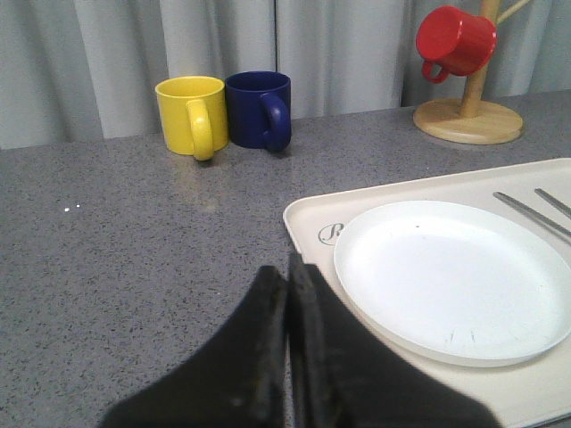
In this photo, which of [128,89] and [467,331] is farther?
[128,89]

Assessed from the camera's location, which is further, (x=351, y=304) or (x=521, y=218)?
(x=521, y=218)

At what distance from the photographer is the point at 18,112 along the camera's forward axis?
1.921 feet

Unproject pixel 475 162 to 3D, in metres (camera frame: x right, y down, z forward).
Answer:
(0.233, -0.039, 0.540)

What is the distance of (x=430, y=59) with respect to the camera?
0.538 meters

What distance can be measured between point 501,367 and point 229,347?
28.1 centimetres

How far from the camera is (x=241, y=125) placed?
1.875 ft

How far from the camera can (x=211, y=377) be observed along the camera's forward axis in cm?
6.7

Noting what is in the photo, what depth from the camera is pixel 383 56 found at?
2.131ft

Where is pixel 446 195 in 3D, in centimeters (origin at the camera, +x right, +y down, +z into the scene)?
(17.3, 0.2, 47.4)

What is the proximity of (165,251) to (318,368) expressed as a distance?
35.2 centimetres

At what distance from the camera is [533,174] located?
0.508m

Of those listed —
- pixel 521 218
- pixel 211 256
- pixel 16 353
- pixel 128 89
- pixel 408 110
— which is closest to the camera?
pixel 16 353

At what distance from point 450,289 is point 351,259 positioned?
83 mm

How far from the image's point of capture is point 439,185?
0.487 metres

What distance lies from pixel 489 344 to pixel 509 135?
368 millimetres

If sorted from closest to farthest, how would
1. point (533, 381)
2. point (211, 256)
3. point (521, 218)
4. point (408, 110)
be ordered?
point (533, 381), point (211, 256), point (521, 218), point (408, 110)

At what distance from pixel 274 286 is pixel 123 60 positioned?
1.838ft

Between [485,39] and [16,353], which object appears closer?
[16,353]

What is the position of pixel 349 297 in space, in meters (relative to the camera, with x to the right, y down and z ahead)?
(0.048, 0.079, 0.335)

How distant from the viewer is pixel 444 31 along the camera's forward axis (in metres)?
0.522

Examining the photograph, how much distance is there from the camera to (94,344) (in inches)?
12.55

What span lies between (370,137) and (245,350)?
21.94 inches
